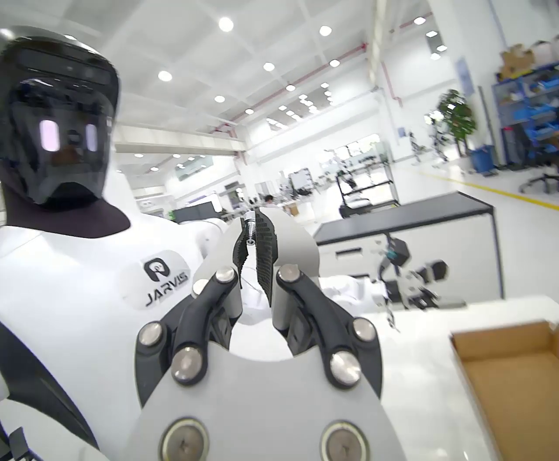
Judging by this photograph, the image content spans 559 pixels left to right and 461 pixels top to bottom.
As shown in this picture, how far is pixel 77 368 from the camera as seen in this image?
197mm

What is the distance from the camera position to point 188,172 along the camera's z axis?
6.589 metres

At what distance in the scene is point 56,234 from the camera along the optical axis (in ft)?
0.829

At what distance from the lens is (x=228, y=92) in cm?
499.7

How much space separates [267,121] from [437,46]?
4.692 metres

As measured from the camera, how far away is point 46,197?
0.881 ft

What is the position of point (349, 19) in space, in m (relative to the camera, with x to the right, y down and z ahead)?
(1.657, -4.150, 3.897)

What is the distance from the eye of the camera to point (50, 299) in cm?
20.7

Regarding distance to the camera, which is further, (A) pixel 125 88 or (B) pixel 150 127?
(B) pixel 150 127

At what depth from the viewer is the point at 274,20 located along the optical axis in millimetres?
3533

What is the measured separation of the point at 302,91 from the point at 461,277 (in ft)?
20.248

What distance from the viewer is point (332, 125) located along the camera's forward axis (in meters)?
5.976

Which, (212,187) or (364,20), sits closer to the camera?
(364,20)

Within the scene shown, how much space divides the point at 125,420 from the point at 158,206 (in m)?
6.563

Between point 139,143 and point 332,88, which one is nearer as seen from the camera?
point 139,143

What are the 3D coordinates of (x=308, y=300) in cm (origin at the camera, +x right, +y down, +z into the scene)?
(1.5, 2.8, 7.6)

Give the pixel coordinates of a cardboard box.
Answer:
(502,371)

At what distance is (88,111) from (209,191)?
6501mm
